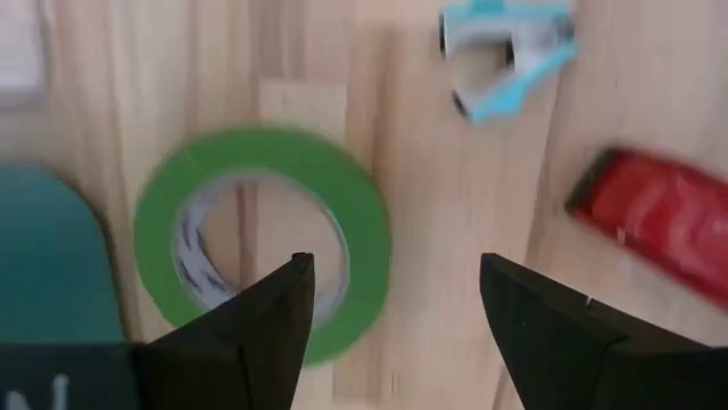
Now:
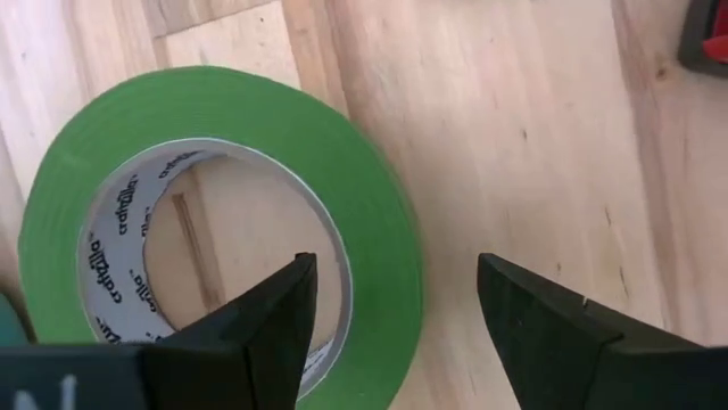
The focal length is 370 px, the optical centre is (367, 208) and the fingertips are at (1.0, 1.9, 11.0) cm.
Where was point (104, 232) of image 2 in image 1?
[189, 208]
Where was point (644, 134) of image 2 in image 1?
[533, 242]
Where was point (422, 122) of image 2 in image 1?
[414, 184]
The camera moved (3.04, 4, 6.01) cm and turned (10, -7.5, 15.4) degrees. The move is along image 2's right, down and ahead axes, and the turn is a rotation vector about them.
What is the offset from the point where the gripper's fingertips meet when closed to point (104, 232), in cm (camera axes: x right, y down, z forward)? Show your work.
Match in image 1: (189, 208)
Lens distortion: small
Corrected for the turn = (189, 208) rotated by (-10, 7.5, -15.4) degrees = (256, 311)
Parallax in x = 256 − 104 = 152 px
Pixels from centre = 256 − 367 = -111 px
Depth = (focal length × move right − pixels from centre × move ahead) ÷ parallax = (370 × 3.04 − (-111) × 6.01) ÷ 152 = (1124.8 − (-667.11)) ÷ 152 = 1791.91 ÷ 152 = 11.8 cm
Right of the camera = (x − centre x) × depth ÷ focal length = (104 − 367) × 11.8 ÷ 370 = -8.4 cm
Down from the camera = (y − centre y) × depth ÷ focal length = (232 − 208) × 11.8 ÷ 370 = 0.8 cm
Offset = (right, down, depth) − fingertips = (-8.4, 0.8, 11.8) − (1.0, 1.9, 11.0) = (-9.4, -1.1, 0.8) cm
Between the fingers? no
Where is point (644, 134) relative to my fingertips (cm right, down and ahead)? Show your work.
Match in image 1: (533, 242)
Lens distortion: small
Corrected for the turn = (533, 242) rotated by (-10, 7.5, -15.4) degrees = (612, 256)
Parallax in y = 256 − 134 = 122 px
Pixels from centre = 256 − 208 = 48 px
Depth = (focal length × move down − pixels from centre × move ahead) ÷ parallax = (370 × 4 − 48 × 6.01) ÷ 122 = (1480 − 288.48) ÷ 122 = 1191.52 ÷ 122 = 9.8 cm
Right of the camera = (x − centre x) × depth ÷ focal length = (644 − 367) × 9.8 ÷ 370 = 7.3 cm
Down from the camera = (y − centre y) × depth ÷ focal length = (134 − 208) × 9.8 ÷ 370 = -2.0 cm
Offset = (right, down, depth) − fingertips = (7.3, -2.0, 9.8) − (1.0, 1.9, 11.0) = (6.3, -3.9, -1.2) cm
Between the fingers? no
